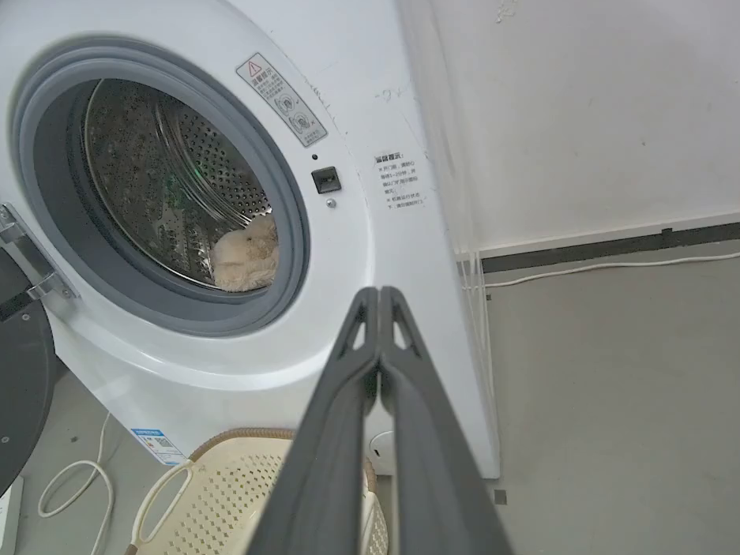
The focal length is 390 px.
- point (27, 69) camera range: 38.2 centimetres
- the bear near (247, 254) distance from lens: 59.9 centimetres
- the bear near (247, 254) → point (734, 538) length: 73.9 centimetres
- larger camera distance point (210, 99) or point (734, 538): point (734, 538)
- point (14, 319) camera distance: 48.0 centimetres
